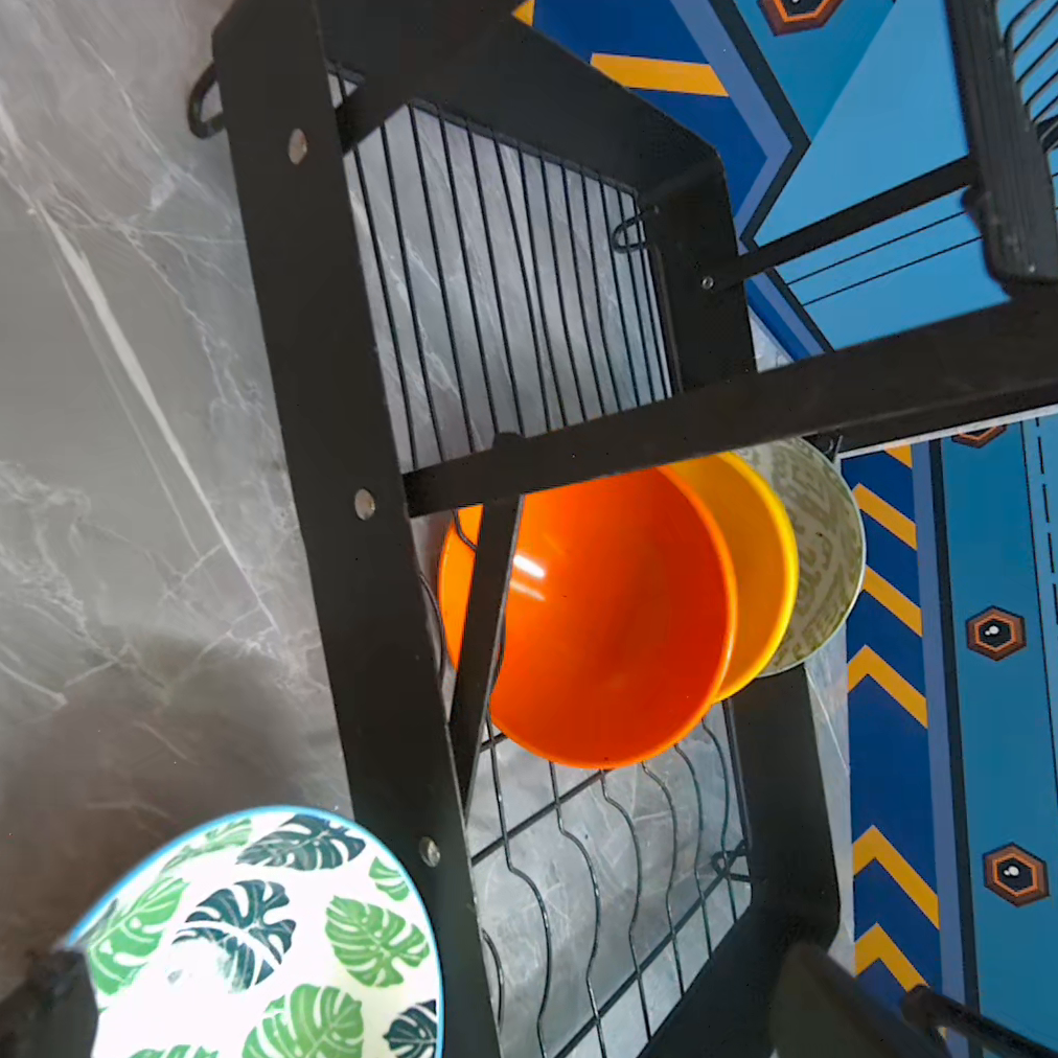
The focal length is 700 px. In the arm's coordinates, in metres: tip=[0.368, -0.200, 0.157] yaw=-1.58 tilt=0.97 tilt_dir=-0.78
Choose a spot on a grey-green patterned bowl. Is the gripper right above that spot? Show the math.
Grey-green patterned bowl: at (260, 956)
Going straight down, the gripper lands at: (128, 872)
Gap right in the image ≈ 0.051 m
Gap up in the image ≈ -0.034 m
Image right, in the arm's axes = (cos(yaw), sin(yaw)) = (cos(-1.58), sin(-1.58)) = (-0.009, -1.000)
Image up, in the arm's axes = (-sin(yaw), cos(yaw)) = (1.000, -0.009)
Move = gap right × image right + gap up × image up = 0.051 × (-0.009, -1.000) + (-0.034) × (1.000, -0.009) = (-0.034, -0.051) m
Goal = tip + move = (0.368, -0.200) + (-0.034, -0.051) = (0.334, -0.251) m
Length of the move = √((-0.034)² + (-0.051)²) = 0.061 m
Lined up (within 0.02 m)? 0.061 ≥ 0.02, so no
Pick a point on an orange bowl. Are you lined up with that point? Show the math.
Orange bowl: at (623, 585)
Going straight down, the gripper lands at: (128, 872)
Gap right in the image ≈ 0.163 m
Gap up in the image ≈ 0.080 m
Image right, in the arm's axes = (cos(yaw), sin(yaw)) = (cos(-1.58), sin(-1.58)) = (-0.009, -1.000)
Image up, in the arm's axes = (-sin(yaw), cos(yaw)) = (1.000, -0.009)
Move = gap right × image right + gap up × image up = 0.163 × (-0.009, -1.000) + 0.080 × (1.000, -0.009) = (0.079, -0.164) m
Goal = tip + move = (0.368, -0.200) + (0.079, -0.164) = (0.447, -0.364) m
Length of the move = √(0.079² + (-0.164)²) = 0.182 m
Lined up (within 0.02 m)? 0.182 ≥ 0.02, so no
